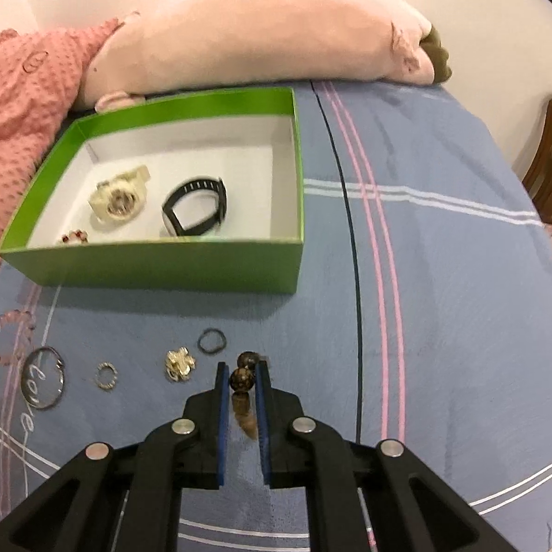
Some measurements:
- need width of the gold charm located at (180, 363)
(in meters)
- About 0.022 meters.
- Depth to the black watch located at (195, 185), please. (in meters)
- About 0.263 meters.
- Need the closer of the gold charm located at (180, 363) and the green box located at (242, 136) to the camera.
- The gold charm.
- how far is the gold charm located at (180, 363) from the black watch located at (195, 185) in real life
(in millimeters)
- About 171 millimeters.
